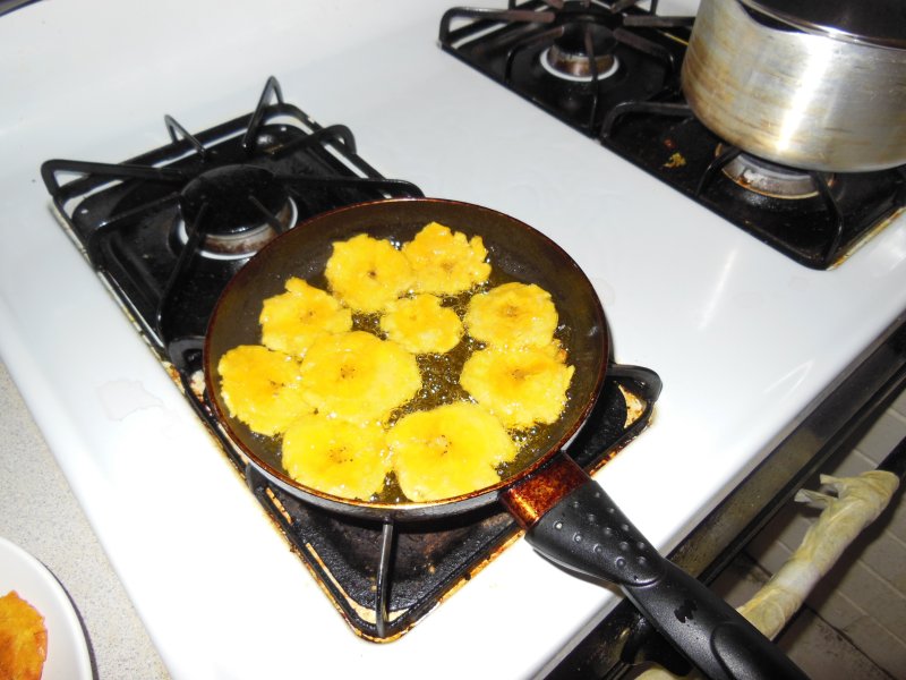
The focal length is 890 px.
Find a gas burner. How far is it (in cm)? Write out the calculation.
Position in the image: (234, 211)
Edges: (178, 220), (293, 203)
Size in pixels = √((293 - 178)² + (220 - 203)²) = 116 px
Real size ≈ 9.0 cm
Distance from the camera = focal length · real size / size in pixels = 890 · 9.0 / 116 = 69.1 cm
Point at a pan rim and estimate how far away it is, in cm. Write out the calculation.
Position in the image: (403, 507)
Edges: (213, 405), (607, 357)
Size in pixels = √((607 - 213)² + (405 - 357)²) = 397 px
Real size ≈ 22.3 cm
Distance from the camera = focal length · real size / size in pixels = 890 · 22.3 / 397 = 50.0 cm
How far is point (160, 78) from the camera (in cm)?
84.7
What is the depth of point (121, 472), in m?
0.582
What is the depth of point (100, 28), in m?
0.805
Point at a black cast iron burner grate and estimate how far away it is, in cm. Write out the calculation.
Position in the image: (182, 296)
Edges: (151, 155), (472, 572)
Size in pixels = √((472 - 151)² + (572 - 155)²) = 526 px
Real size ≈ 40.3 cm
Distance from the camera = focal length · real size / size in pixels = 890 · 40.3 / 526 = 68.2 cm
